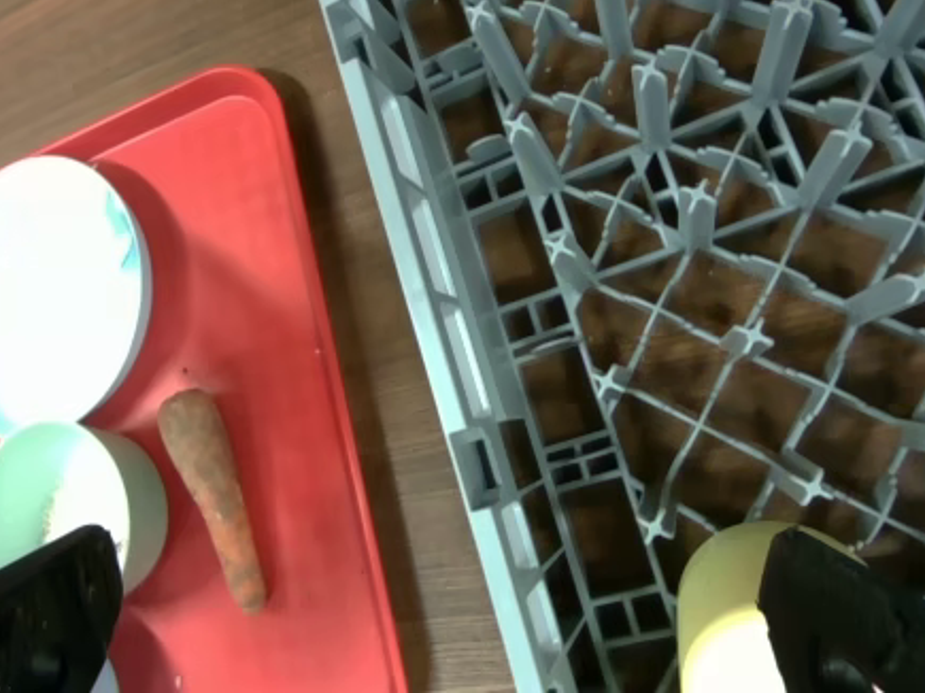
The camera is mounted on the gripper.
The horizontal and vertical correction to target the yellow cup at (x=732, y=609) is 86 millimetres right and 93 millimetres down.
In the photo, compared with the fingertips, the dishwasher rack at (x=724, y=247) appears higher.
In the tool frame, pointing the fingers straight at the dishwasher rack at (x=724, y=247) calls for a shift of 132 millimetres right and 37 millimetres down.
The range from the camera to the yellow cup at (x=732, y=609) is 201 millimetres.
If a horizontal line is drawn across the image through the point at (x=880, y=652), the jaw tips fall above it.
